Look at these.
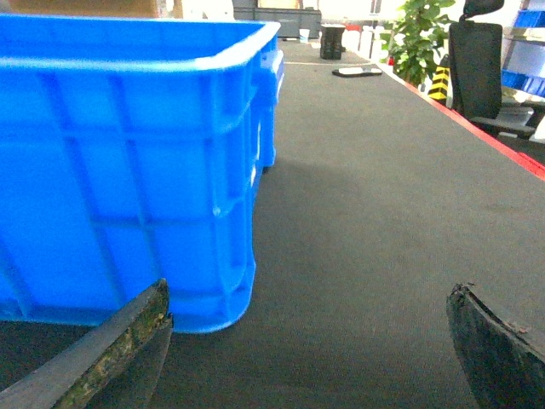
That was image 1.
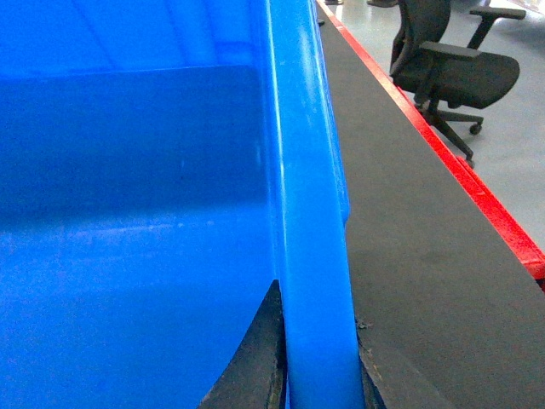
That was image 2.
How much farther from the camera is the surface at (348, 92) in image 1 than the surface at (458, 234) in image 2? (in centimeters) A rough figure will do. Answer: 47 centimetres
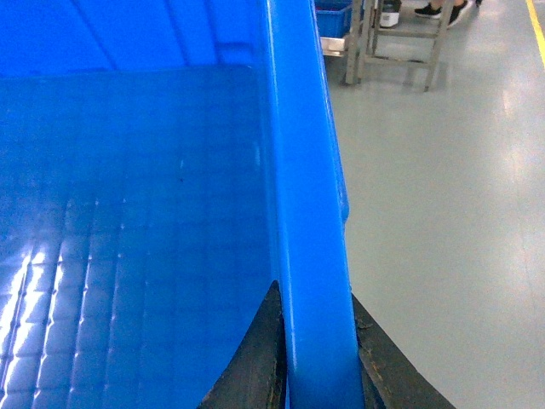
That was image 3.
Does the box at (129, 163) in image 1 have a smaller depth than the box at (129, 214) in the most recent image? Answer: Yes
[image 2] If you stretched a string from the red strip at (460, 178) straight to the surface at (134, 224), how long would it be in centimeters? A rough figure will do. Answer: 50 centimetres
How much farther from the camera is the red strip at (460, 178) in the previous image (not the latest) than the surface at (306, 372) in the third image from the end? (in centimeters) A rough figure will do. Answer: 33 centimetres
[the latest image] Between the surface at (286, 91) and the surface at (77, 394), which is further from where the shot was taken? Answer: The surface at (77, 394)
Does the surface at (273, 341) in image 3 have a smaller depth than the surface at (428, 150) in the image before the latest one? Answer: Yes
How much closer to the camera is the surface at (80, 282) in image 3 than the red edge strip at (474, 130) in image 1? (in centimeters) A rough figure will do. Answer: 43 centimetres
